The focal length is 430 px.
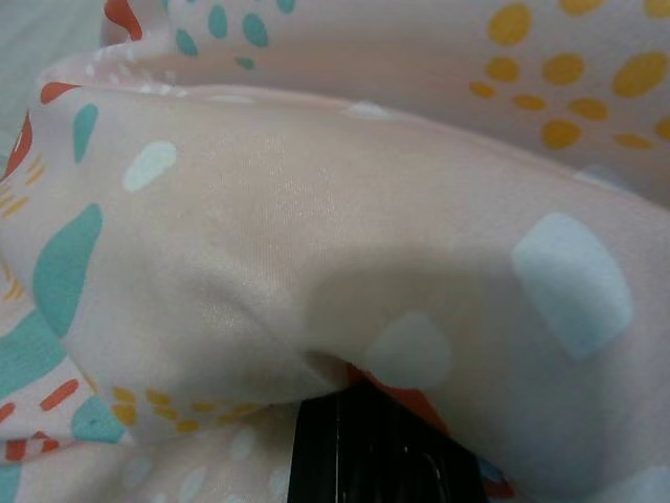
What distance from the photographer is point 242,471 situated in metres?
0.084

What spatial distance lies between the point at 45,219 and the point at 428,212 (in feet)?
0.239

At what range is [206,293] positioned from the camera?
0.062 m

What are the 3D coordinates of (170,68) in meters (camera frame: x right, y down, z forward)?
(-0.041, -0.045, 0.104)

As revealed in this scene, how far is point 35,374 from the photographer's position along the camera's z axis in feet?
0.301

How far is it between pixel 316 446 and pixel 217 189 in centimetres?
4.2

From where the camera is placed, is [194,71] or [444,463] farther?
[194,71]

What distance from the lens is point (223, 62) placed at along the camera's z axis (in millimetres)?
94

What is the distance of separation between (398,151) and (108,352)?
0.058 meters

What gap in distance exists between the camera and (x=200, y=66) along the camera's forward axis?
3.88 inches

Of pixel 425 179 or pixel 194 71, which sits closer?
pixel 425 179

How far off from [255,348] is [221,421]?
0.029m

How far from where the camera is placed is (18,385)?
93 mm

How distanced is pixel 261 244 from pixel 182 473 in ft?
0.181

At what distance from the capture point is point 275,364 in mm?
63

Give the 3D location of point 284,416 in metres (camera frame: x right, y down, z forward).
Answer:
(-0.011, 0.033, 0.084)

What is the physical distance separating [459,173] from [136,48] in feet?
0.313

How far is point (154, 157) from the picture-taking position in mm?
71

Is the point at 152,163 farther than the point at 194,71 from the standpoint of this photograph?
No

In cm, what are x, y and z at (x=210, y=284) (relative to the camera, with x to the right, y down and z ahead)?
(-1.8, 0.5, 6.2)

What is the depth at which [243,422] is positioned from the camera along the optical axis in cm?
8.5
